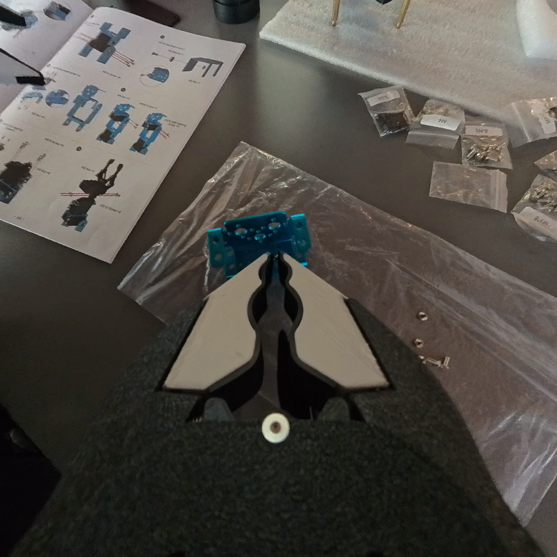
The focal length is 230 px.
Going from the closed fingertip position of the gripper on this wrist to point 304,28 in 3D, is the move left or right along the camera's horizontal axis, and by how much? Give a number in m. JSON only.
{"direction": "right", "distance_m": 0.030}

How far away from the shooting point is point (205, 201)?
0.211 meters

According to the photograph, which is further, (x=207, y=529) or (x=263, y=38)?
(x=263, y=38)

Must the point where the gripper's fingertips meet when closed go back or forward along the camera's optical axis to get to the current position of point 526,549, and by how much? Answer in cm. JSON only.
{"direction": "back", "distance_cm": 11.3}

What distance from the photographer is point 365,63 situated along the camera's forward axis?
24.5 centimetres

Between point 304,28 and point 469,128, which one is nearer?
point 469,128

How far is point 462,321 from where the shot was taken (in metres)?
0.168

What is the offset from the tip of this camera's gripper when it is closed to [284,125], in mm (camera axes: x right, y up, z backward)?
(6, 138, -81)

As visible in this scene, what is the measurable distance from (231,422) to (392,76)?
1.072ft

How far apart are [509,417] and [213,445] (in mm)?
198

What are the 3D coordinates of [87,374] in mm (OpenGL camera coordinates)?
(-142, -71, -174)

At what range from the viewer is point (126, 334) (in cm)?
18.1

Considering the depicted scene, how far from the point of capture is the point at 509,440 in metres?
0.146

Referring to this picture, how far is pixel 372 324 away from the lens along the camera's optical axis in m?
0.083

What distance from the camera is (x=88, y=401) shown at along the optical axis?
0.552ft

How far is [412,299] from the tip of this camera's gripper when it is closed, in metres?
0.108

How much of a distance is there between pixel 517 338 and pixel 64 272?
13.90 inches

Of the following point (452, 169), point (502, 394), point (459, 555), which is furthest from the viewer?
point (452, 169)

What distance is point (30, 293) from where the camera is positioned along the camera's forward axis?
195 mm

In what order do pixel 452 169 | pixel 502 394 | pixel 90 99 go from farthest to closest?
pixel 90 99 > pixel 452 169 > pixel 502 394

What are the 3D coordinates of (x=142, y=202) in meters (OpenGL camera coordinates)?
(-0.125, 0.069, -0.214)

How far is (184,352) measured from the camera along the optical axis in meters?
0.073

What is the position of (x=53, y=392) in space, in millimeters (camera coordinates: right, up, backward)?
(-165, -84, -171)

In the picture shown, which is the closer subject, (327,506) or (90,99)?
(327,506)

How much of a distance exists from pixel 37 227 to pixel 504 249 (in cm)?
39.7

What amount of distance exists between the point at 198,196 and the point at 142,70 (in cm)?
18.6

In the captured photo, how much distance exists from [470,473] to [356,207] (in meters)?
0.186
